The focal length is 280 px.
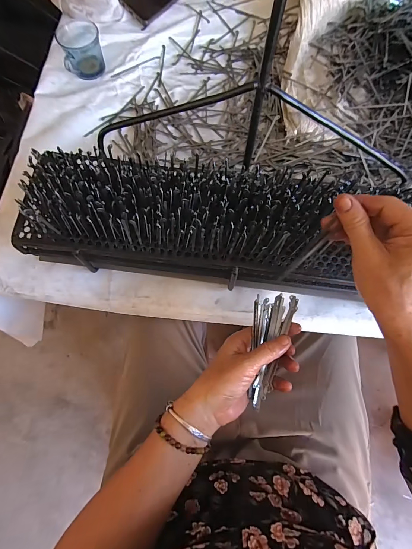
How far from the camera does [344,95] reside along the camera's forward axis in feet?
1.784

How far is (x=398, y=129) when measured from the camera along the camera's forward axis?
501 mm

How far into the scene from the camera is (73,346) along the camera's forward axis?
984 millimetres

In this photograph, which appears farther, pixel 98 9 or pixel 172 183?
pixel 98 9

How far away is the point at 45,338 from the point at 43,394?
0.185m

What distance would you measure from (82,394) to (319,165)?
3.149 feet

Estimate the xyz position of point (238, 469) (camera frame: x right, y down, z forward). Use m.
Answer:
(0.039, 0.235, 0.339)

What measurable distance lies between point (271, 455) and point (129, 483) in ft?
0.659

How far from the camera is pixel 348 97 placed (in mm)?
548

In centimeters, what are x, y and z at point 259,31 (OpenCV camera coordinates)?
(11.6, -53.0, 61.2)

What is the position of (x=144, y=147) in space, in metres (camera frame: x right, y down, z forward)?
(-0.112, -0.232, 0.513)

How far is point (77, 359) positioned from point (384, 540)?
1.053 m

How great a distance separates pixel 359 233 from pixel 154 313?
0.297m

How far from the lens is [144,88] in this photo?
0.564 metres

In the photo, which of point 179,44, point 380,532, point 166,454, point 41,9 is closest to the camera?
point 166,454

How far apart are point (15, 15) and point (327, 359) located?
4.344 feet

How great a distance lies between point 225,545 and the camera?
0.753ft

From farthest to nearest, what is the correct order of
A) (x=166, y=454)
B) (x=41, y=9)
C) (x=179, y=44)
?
(x=41, y=9), (x=179, y=44), (x=166, y=454)

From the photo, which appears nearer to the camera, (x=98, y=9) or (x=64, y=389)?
(x=98, y=9)

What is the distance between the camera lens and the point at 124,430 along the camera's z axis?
1.358 ft

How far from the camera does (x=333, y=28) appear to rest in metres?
0.585

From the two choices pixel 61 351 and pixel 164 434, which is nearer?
pixel 164 434

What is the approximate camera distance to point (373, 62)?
548 mm
